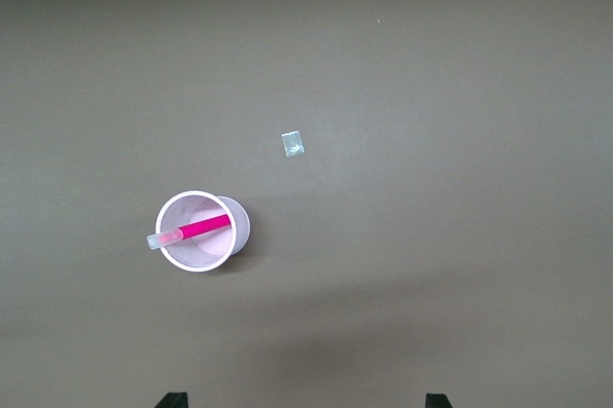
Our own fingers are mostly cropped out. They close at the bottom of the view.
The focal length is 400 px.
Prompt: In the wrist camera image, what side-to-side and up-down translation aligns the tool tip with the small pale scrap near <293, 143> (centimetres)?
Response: 4.4cm to the left, 17.2cm up

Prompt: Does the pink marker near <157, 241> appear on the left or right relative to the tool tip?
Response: Left

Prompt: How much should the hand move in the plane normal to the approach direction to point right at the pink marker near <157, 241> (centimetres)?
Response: 18.2cm to the left, 4.9cm up

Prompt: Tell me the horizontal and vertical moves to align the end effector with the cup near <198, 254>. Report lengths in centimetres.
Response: 16.3cm to the left, 2.8cm up

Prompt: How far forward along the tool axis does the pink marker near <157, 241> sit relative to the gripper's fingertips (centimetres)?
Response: Around 27.4cm

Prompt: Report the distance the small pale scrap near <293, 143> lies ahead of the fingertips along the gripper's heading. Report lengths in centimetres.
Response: Around 37.5cm

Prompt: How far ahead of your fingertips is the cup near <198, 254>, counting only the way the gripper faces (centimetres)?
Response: Around 35.0cm

